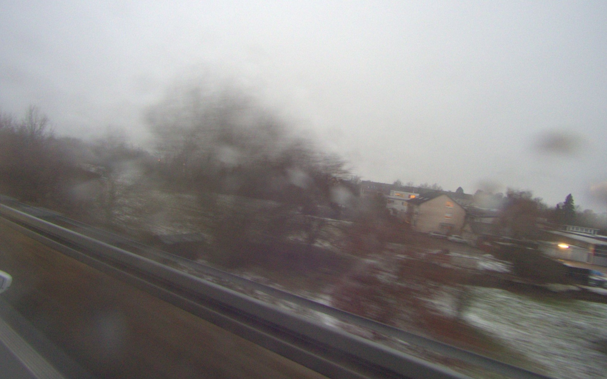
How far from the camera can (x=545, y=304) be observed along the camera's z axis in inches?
1340

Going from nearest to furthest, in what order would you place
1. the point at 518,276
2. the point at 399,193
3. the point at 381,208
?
the point at 399,193 < the point at 381,208 < the point at 518,276

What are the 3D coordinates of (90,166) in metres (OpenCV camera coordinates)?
(-14.64, -2.09, 21.34)

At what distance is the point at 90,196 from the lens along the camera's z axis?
20052 millimetres

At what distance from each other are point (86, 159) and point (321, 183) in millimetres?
16819

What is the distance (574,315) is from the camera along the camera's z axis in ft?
104

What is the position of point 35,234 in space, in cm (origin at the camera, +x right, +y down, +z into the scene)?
(-355, 46, 412)

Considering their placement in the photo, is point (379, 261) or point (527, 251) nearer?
point (379, 261)

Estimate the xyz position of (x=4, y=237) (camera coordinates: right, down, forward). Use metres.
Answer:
(-5.78, 0.73, 6.00)

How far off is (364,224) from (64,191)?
1816 cm

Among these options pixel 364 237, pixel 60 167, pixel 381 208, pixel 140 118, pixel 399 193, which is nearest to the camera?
pixel 140 118

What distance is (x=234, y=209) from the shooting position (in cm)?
1076

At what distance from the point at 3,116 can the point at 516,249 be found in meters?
52.6

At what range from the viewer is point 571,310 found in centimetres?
3306

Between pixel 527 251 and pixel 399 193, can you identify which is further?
pixel 527 251

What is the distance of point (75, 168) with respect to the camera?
63.3 ft

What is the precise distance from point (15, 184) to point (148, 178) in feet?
53.9

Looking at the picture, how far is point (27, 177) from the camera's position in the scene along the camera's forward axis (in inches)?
815

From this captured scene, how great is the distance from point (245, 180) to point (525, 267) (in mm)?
41438

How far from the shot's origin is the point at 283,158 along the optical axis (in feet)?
34.6

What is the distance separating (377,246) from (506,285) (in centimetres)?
3410

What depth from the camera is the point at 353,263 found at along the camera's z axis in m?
11.9

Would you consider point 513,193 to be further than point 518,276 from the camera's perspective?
Yes
